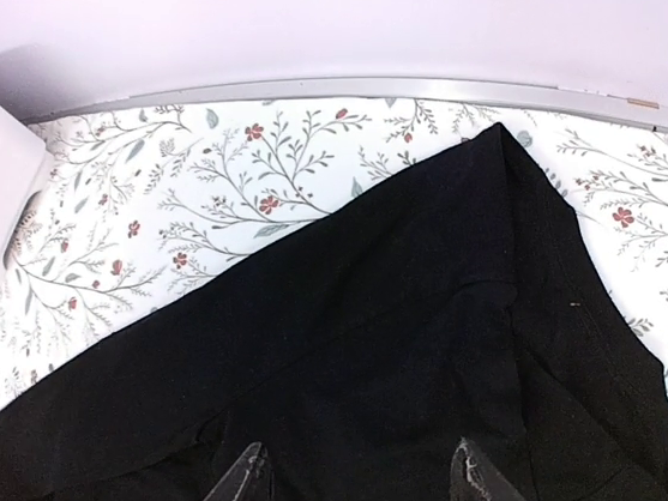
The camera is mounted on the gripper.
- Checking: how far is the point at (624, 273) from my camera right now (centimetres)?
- 21.5 cm
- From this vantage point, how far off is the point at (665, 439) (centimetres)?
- 16.8 cm
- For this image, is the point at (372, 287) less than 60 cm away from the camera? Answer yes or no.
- yes
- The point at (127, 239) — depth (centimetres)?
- 35.5 cm
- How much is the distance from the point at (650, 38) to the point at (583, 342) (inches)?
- 7.8 in
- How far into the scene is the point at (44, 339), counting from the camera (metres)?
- 0.361 m
